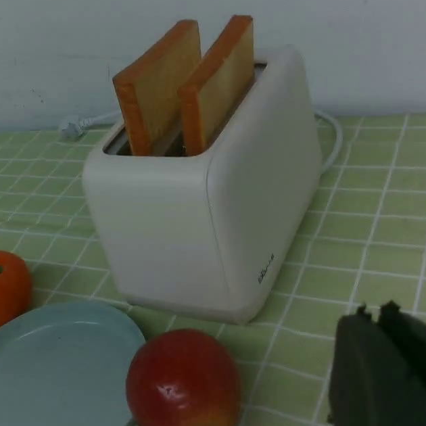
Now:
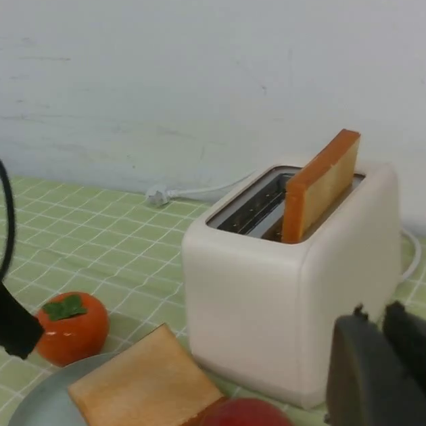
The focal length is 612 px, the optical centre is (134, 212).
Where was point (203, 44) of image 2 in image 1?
out of view
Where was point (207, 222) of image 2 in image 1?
[105, 150]
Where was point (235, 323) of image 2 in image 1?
[154, 252]
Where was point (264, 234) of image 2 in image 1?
[167, 151]
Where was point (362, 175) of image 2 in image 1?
[263, 64]
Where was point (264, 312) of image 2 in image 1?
[179, 235]
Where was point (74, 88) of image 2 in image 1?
out of view
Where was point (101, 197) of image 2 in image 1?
[13, 141]
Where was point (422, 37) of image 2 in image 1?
out of view
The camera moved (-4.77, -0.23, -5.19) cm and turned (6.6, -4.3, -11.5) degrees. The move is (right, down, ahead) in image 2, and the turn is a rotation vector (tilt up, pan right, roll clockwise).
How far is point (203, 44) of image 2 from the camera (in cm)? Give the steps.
Same point in image 1: out of view, so can't triangulate
Depth ≈ 88.9 cm
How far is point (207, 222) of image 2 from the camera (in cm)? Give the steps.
Same point in image 1: (105, 150)
Lens distortion: small
Without the rotation = (105, 150) rotated by (-6.6, 4.3, 11.5) degrees = (157, 220)
Disparity in x = 157 - 207 = -50 px
Pixels from centre = 157 - 134 = 23 px
Depth = (focal length * move right - pixels from centre * move ahead) / disparity = (612 * (-4.77) - 23 * (-5.19)) / (-50) = (-2919.24 - (-119.37)) / (-50) = -2799.87 / (-50) = 56.0 cm
